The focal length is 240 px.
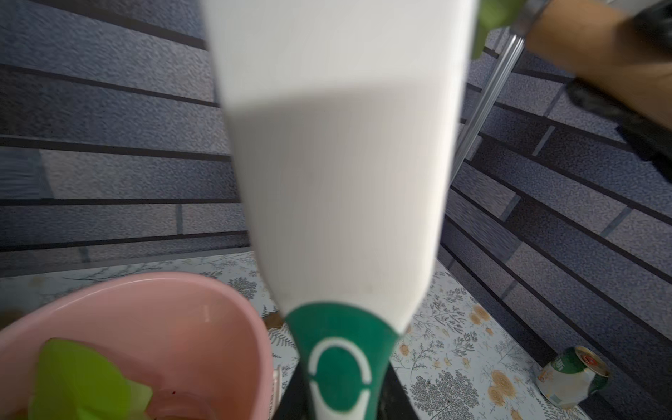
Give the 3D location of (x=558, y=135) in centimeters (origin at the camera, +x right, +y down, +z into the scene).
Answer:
(53.4, -16.8, 56.7)

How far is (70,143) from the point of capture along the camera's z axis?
36.1 centimetres

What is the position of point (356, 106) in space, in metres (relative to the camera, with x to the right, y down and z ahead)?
(0.004, -0.017, 0.041)

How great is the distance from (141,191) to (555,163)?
0.894m

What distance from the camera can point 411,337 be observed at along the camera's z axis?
515mm

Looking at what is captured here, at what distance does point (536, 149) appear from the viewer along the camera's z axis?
607 millimetres

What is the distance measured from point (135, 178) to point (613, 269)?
94.8 cm

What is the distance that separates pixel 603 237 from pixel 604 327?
18.3 centimetres

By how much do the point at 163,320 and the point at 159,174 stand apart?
0.280 metres

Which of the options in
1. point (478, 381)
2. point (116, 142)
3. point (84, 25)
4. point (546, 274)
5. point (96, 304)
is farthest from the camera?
point (546, 274)

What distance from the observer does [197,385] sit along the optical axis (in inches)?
11.69

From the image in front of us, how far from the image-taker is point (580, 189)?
536 millimetres

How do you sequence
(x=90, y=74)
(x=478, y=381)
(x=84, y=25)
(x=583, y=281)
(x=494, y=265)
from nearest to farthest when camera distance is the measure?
(x=84, y=25) < (x=90, y=74) < (x=478, y=381) < (x=583, y=281) < (x=494, y=265)

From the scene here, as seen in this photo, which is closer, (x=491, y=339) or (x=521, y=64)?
(x=491, y=339)

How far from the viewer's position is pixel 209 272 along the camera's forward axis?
49.8 centimetres

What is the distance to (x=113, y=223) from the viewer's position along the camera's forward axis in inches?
17.51

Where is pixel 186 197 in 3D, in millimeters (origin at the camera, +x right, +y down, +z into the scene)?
(-297, -23, 484)

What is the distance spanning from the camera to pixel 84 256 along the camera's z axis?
450 millimetres

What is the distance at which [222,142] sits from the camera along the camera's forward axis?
1.514 feet

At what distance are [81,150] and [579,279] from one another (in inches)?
38.77

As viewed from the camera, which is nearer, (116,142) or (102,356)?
(102,356)

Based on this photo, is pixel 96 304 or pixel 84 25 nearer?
pixel 96 304

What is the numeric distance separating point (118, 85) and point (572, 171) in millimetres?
887
